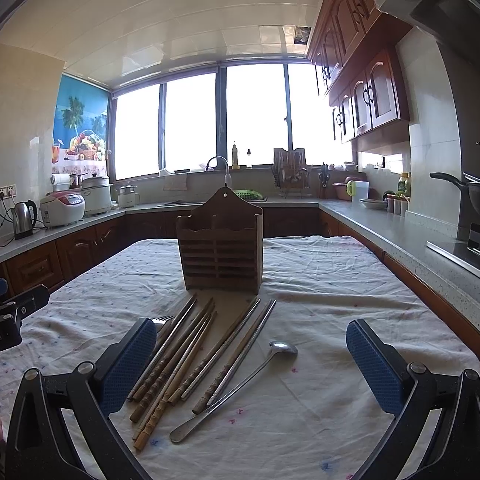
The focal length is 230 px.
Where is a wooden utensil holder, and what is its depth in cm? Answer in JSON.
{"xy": [219, 237], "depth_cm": 37.6}
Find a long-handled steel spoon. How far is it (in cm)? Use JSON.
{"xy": [178, 434], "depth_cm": 14.2}
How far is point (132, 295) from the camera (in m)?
0.386
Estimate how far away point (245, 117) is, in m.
1.927
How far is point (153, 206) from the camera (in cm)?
160.8
